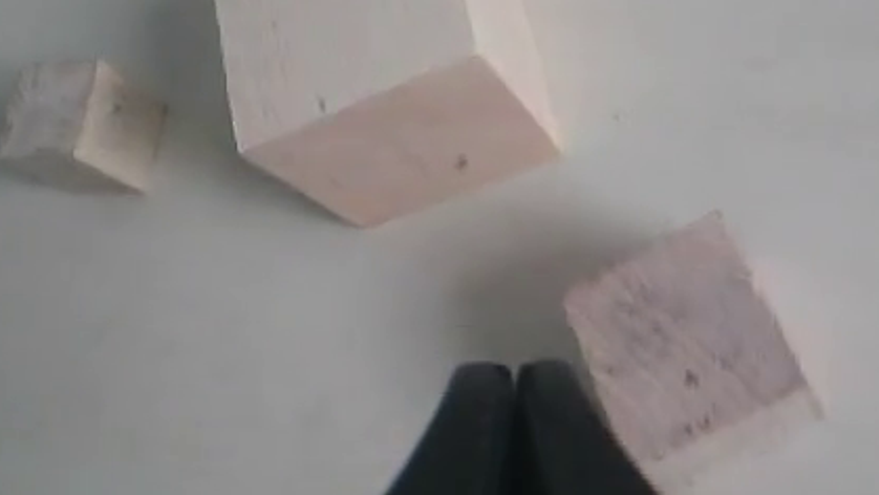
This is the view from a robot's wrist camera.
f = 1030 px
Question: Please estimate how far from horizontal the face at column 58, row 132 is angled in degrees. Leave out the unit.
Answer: 4

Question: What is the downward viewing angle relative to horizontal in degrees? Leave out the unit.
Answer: 61

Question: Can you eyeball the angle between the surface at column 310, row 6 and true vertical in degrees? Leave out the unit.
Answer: 88

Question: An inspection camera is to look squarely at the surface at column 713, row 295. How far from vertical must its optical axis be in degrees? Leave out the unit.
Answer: 5

